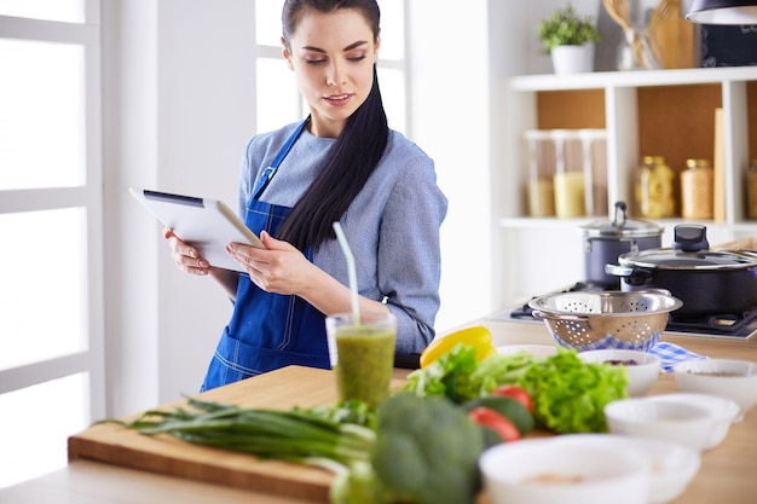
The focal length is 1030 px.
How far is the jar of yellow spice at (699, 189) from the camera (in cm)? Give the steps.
Endpoints: (696, 159), (697, 219)
Actual span ~ 24.8 cm
Span in the image = sqrt((697 - 696)**2 + (219 - 159)**2) = 60 px
Depth = focal length * actual span / span in the image = 1030 * 24.8 / 60 = 425.7 cm
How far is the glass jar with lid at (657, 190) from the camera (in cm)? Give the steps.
Endpoints: (652, 156), (656, 218)
Actual span ~ 26.1 cm
Span in the image = sqrt((656 - 652)**2 + (218 - 156)**2) = 62 px
Depth = focal length * actual span / span in the image = 1030 * 26.1 / 62 = 433.6 cm
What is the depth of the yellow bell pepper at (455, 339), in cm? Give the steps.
Endpoints: (420, 358), (494, 349)
Actual span ~ 12.7 cm
Span in the image = sqrt((494 - 420)**2 + (358 - 349)**2) = 75 px
Depth = focal length * actual span / span in the image = 1030 * 12.7 / 75 = 174.4 cm
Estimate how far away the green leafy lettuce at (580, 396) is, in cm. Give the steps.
Endpoints: (519, 382), (628, 382)
Actual span ~ 15.0 cm
Span in the image = 628 - 519 = 109 px
Depth = focal length * actual span / span in the image = 1030 * 15.0 / 109 = 141.7 cm
